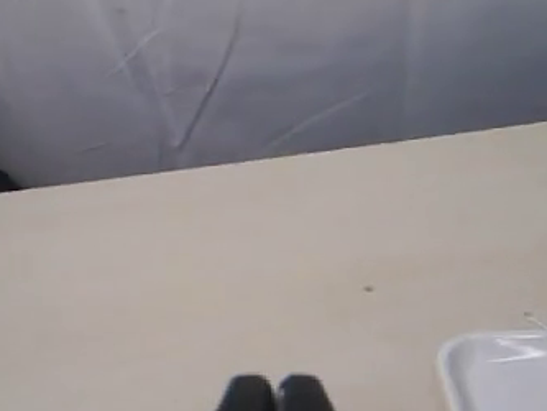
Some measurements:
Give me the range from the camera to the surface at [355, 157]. About 71.7 centimetres
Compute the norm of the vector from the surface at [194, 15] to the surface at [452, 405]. About 45.1 centimetres
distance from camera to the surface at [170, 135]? About 85.0 centimetres
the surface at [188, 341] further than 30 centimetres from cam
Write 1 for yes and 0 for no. 1
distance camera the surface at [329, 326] About 54.8 centimetres
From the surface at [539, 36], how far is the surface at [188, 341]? About 53.1 centimetres
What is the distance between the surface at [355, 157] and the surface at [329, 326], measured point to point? About 21.3 centimetres
